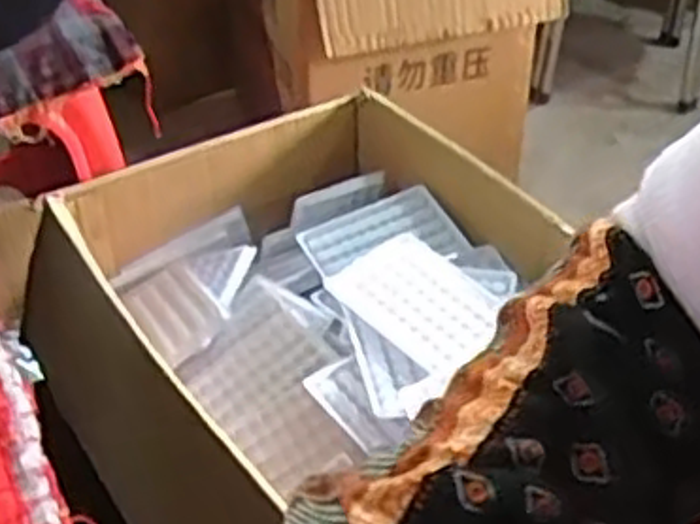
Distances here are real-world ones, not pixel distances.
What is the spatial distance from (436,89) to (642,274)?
1.308 metres

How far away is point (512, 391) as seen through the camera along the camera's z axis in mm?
334

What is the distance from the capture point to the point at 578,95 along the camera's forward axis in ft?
6.811

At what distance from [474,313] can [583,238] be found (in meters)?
0.459

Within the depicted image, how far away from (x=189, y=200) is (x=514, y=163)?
1.007m

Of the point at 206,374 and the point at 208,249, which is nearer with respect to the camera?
the point at 206,374

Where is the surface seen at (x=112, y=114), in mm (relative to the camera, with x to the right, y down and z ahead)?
(-274, -171, 1290)

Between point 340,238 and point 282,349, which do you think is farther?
point 340,238

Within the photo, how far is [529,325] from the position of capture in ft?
1.165

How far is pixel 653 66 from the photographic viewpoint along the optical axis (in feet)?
7.041

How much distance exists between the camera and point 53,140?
1.258 m

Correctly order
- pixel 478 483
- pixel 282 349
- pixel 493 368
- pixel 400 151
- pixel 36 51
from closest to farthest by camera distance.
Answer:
1. pixel 478 483
2. pixel 493 368
3. pixel 282 349
4. pixel 400 151
5. pixel 36 51

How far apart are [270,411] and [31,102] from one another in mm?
565

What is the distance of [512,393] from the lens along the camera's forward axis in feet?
1.095

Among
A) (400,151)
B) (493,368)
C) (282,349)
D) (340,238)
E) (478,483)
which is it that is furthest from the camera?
(400,151)

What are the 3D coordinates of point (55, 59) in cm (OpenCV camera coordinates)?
(-32.0, -22.0, 122.2)

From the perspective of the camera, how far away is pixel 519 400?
330 mm

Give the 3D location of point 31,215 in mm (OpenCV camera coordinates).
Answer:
(-352, -50, 1233)

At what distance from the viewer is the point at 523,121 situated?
1.887m

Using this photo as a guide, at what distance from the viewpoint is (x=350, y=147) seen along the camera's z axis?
3.492 ft

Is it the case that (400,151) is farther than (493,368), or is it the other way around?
(400,151)

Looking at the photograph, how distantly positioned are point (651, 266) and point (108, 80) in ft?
3.223

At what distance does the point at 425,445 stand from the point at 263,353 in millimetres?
540
